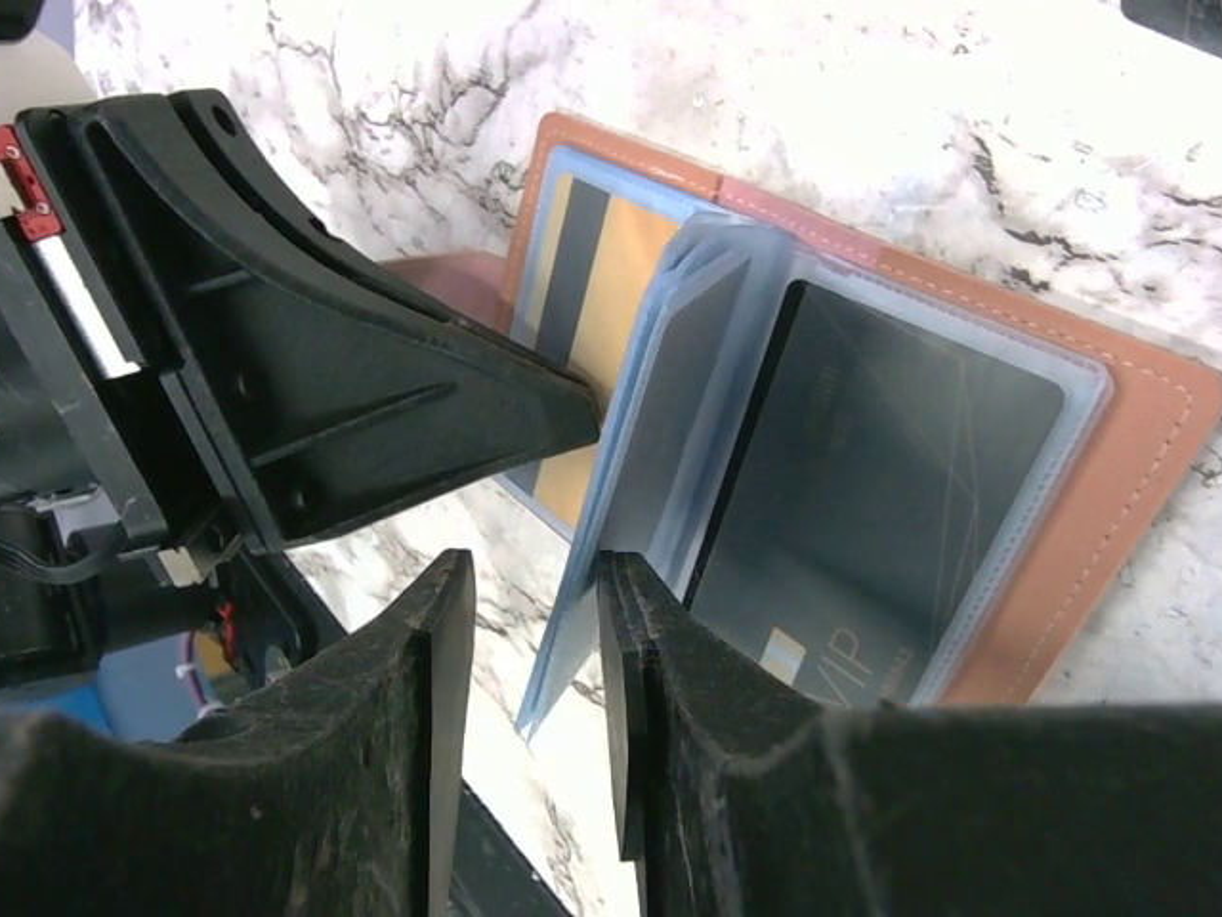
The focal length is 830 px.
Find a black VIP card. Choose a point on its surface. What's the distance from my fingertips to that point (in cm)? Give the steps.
Where the fingertips would meet: at (539, 566), depth: about 14.9 cm
Black VIP card: at (900, 425), depth: about 15.5 cm
Forward = object depth - fingertip depth = 15.5 - 14.9 = 0.6 cm
Right of the fingertips: about 6.7 cm
Down from the fingertips: about -2.6 cm
Straight-line distance = sqrt(forward^2 + right^2 + down^2) = sqrt(0.6^2 + 6.7^2 + (-2.6)^2) = 7.2 cm
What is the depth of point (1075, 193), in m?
0.132
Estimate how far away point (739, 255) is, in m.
0.148
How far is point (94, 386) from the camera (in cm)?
16.4
